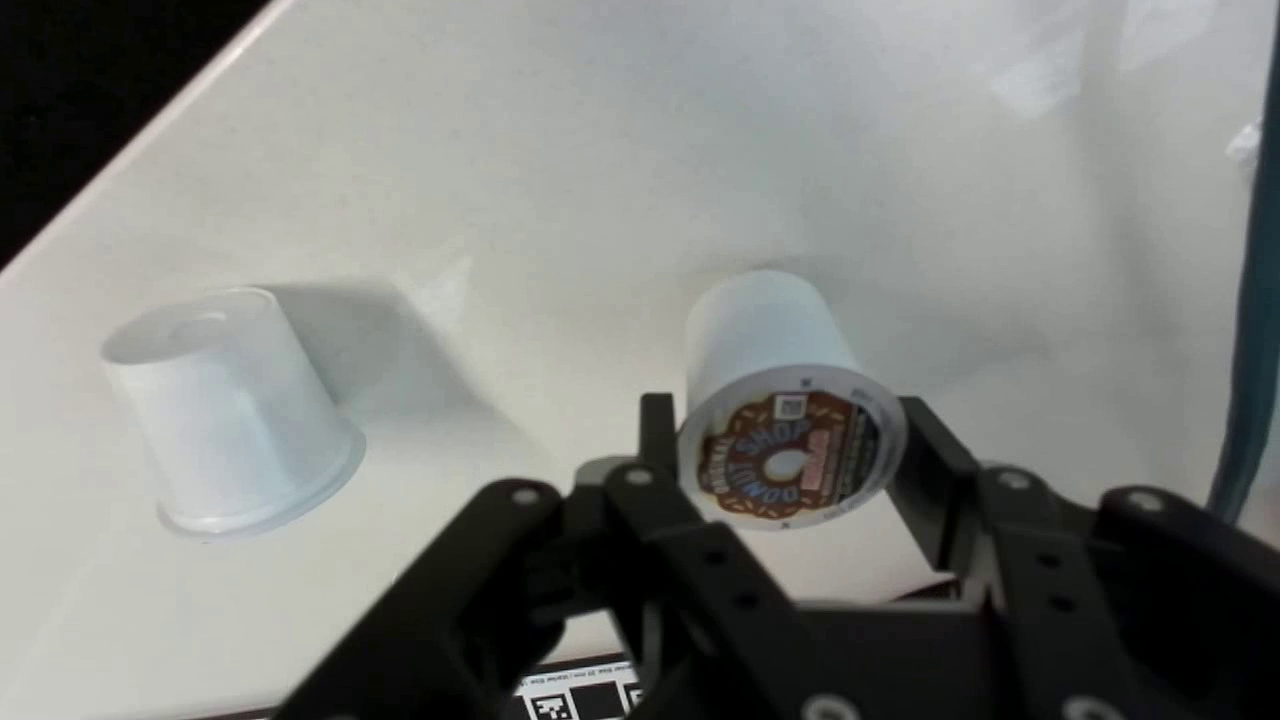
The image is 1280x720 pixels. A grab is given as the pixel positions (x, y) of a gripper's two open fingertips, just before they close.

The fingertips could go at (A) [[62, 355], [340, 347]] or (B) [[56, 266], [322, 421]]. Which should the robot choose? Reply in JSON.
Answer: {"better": "A", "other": "finger_hits_object"}

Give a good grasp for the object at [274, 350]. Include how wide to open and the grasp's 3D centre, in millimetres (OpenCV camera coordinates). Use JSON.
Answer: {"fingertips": [[104, 441], [377, 350]], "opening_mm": 81, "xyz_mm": [-102, 9, 183]}

